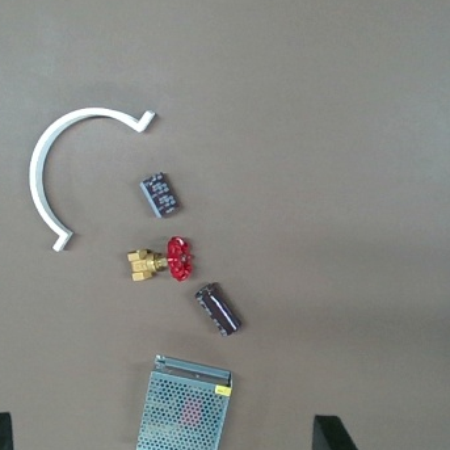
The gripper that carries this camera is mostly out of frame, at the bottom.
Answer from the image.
Input: Would the gripper still be short of the red valve @ (180, 257) after advancing 280 mm in the direction it points? (yes/no)
Output: Yes.
Input: Is my end effector aligned on the red valve @ (180, 257) inside 40 mm? (yes/no)
Output: Yes.
